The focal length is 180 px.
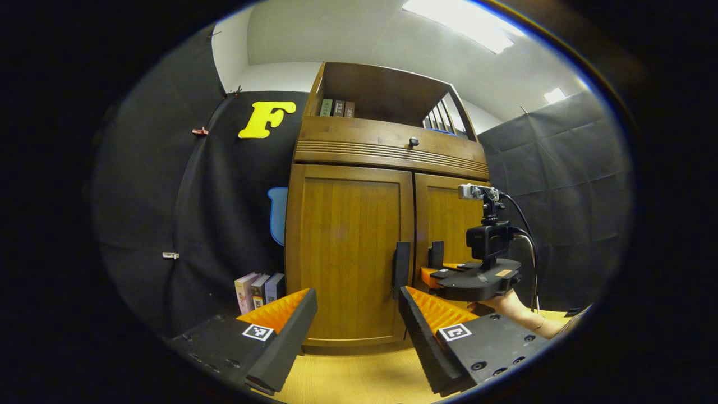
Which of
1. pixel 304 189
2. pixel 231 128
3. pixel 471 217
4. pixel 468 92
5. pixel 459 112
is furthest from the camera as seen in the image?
pixel 468 92

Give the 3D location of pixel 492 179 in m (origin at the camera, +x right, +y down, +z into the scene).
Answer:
(1.016, -0.206, 1.058)

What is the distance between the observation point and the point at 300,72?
115.4 centimetres

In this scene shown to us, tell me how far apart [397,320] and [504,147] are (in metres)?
1.410

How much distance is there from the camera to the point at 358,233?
378 mm

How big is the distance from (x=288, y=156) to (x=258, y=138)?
219mm

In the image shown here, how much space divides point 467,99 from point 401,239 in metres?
2.562

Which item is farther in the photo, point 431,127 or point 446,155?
point 431,127

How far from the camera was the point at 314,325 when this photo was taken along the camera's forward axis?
327mm

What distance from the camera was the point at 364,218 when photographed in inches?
15.16

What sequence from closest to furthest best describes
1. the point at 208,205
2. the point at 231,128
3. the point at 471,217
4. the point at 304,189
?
the point at 304,189
the point at 471,217
the point at 208,205
the point at 231,128

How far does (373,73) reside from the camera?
0.596 meters

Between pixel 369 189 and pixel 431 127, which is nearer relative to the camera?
pixel 369 189

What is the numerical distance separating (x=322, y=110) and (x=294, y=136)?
0.884ft

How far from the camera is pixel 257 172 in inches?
30.79

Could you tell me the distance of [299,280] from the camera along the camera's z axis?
335mm

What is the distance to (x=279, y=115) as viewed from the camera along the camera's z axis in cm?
85.3

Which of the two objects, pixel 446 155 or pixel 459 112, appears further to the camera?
pixel 459 112

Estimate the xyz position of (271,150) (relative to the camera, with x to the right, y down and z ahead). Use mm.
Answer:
(-444, -313, 815)

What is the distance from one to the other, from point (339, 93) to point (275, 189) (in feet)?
2.060

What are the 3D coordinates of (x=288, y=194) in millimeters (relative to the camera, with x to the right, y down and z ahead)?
(-146, -21, 362)

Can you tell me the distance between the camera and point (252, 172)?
0.774 meters

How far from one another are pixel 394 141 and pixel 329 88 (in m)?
0.577
